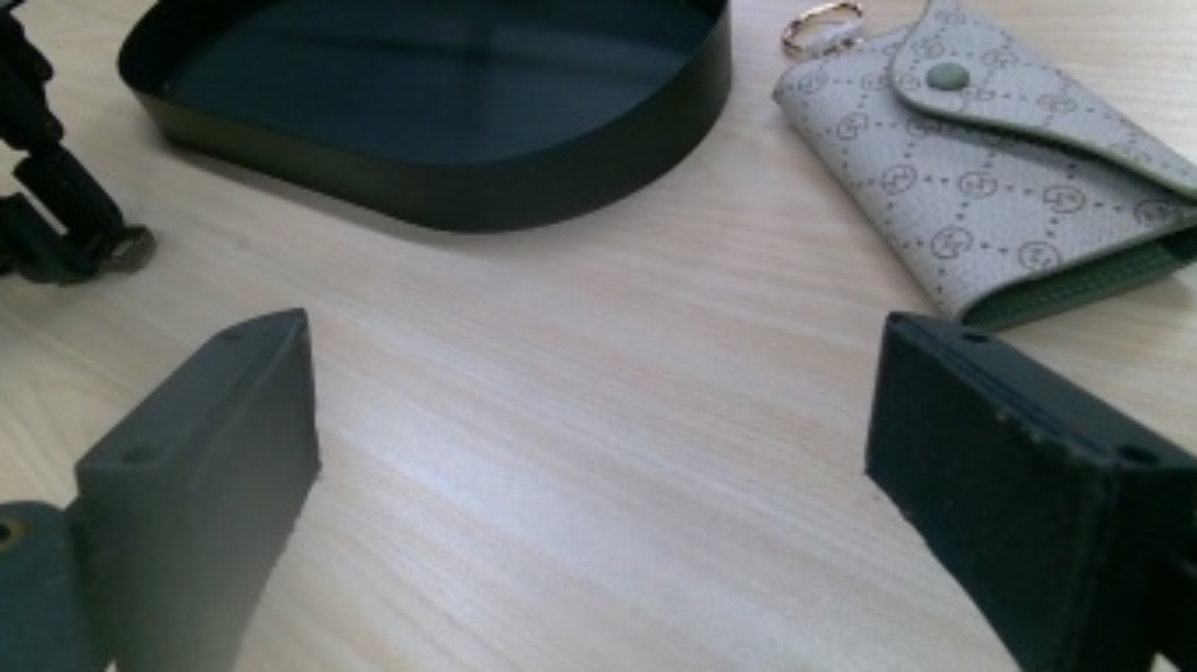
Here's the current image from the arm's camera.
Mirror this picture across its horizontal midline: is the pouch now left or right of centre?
Right.
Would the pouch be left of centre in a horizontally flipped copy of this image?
Yes.
